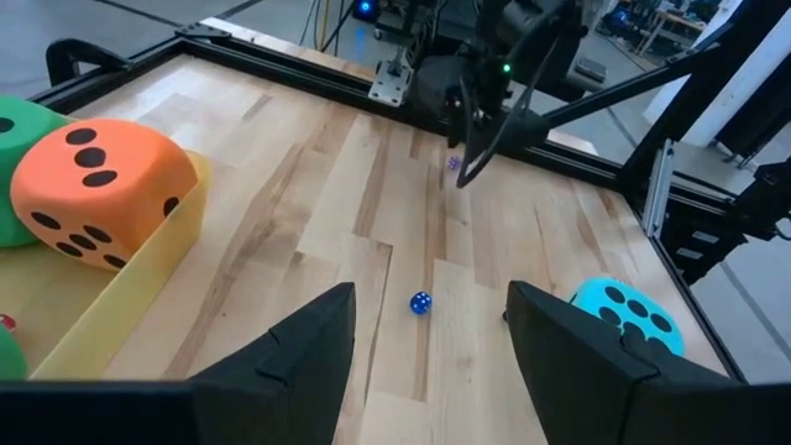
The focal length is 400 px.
1. Nudging the teal die seen at 613,302 sideways with fingers on its right side in the camera's view: toward the gripper or away from the gripper? Answer in JSON.
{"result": "toward the gripper"}
2. Which direction, right or left as seen in the image, should the green die seen at 31,121 be nudged to get it closer to the small blue die seen at 422,300? Answer in JSON.
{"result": "right"}
3. Would a hand coming straight in from the left edge of the frame pass the teal die seen at 613,302's horizontal position before reaching the orange die seen at 105,177's? Answer in JSON.
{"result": "no"}
4. For someone opposite the camera, to bring the orange die seen at 105,177 closer to the small blue die seen at 422,300, should I say move it to your left or right? Answer in JSON.
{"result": "left"}
5. Which way should the camera turn, right or left, for the green die seen at 31,121 to still be visible after whatever is at the centre of the current view has left the frame? Answer in JSON.
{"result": "left"}
6. Which has less clearance from the photo's bottom edge, the orange die seen at 105,177 or the teal die seen at 613,302? Answer in JSON.
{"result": "the teal die"}
